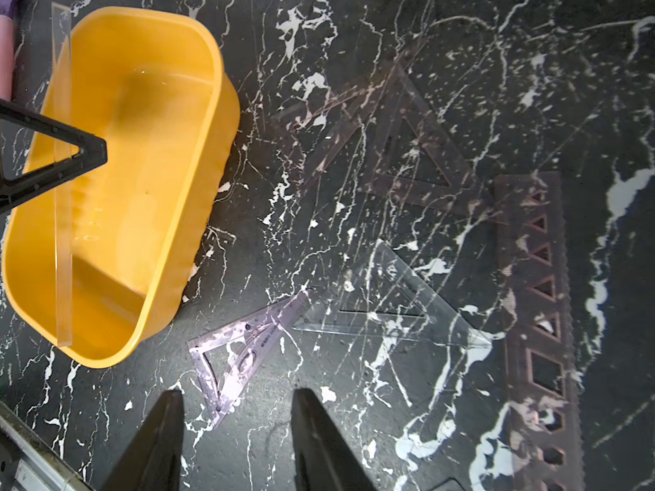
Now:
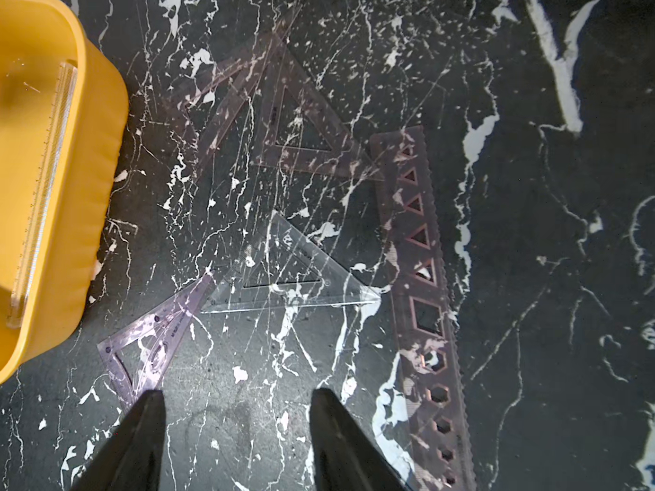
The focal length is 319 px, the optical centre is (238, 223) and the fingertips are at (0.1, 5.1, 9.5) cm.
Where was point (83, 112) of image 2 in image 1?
[210, 130]
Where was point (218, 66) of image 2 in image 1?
[332, 91]
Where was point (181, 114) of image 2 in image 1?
[289, 134]
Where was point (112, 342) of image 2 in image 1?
[201, 342]
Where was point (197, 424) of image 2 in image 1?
[279, 434]
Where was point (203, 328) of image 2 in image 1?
[294, 344]
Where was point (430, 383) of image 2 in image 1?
[542, 442]
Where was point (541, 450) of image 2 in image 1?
out of view
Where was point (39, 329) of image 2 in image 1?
[149, 322]
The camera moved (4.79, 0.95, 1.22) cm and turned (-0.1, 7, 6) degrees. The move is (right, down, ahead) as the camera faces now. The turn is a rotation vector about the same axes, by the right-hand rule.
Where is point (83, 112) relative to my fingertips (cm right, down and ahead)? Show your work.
Same point in image 1: (210, 130)
Lens distortion: small
Corrected for the turn = (210, 130) rotated by (0.1, -7, -6) degrees = (160, 133)
Shift in x = 160 - 83 = 77 px
Pixels from centre = 160 - 238 = -78 px
Depth = (focal length * move right - pixels from centre * move ahead) / shift = (319 * 4.79 - (-78) * 1.22) / 77 = (1528.01 - (-95.16)) / 77 = 1623.17 / 77 = 21.1 cm
Right of the camera ≈ -10.3 cm
Down from the camera ≈ -6.9 cm
From the fingertips = (right, down, depth) - fingertips = (-10.3, -6.9, 21.1) - (0.1, 5.1, 9.5) = (-10.4, -12.0, 11.6) cm
Between the fingers? no
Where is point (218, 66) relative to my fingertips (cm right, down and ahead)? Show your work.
Same point in image 1: (332, 91)
Lens distortion: small
Corrected for the turn = (332, 91) rotated by (0.1, -7, -6) degrees = (277, 87)
Shift in x = 277 - 218 = 59 px
Pixels from centre = 277 - 238 = 39 px
Depth = (focal length * move right - pixels from centre * move ahead) / shift = (319 * 4.79 - 39 * 1.22) / 59 = (1528.01 - 47.58) / 59 = 1480.43 / 59 = 25.1 cm
Right of the camera ≈ -1.5 cm
Down from the camera ≈ -11.6 cm
From the fingertips = (right, down, depth) - fingertips = (-1.5, -11.6, 25.1) - (0.1, 5.1, 9.5) = (-1.6, -16.7, 15.6) cm
Between the fingers? no
